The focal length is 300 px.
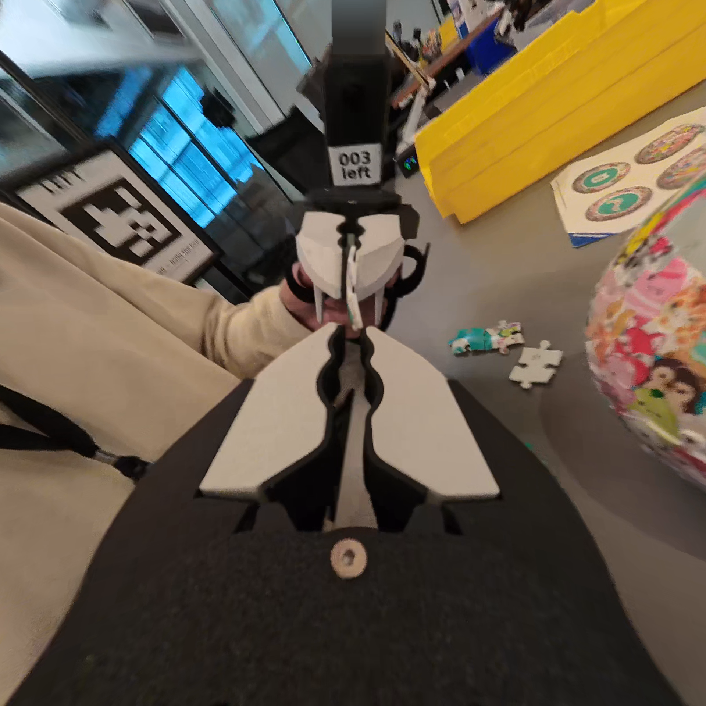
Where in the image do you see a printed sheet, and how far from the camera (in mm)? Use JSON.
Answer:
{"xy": [630, 183], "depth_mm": 278}

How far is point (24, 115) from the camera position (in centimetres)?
275.4

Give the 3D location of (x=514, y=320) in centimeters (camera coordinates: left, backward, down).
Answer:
(-14.1, -25.9, -2.8)

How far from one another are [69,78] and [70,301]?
5.090 metres

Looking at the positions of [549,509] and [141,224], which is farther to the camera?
[141,224]

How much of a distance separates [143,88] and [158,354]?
5.567 meters

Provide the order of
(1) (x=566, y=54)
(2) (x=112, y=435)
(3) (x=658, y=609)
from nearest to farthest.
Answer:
(3) (x=658, y=609)
(2) (x=112, y=435)
(1) (x=566, y=54)

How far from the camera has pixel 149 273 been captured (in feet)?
1.283

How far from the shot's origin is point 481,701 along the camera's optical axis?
3.6 cm

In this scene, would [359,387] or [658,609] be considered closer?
[658,609]

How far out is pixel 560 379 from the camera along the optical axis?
202mm

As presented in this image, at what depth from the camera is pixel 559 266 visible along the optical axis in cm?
26.7

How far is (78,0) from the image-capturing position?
2.400m

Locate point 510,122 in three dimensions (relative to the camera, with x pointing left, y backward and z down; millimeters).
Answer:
(-177, -334, -259)

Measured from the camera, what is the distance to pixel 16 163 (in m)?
2.864

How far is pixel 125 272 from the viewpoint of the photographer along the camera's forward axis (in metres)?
0.362

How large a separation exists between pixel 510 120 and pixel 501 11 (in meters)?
1.577

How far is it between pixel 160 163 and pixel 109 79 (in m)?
1.102
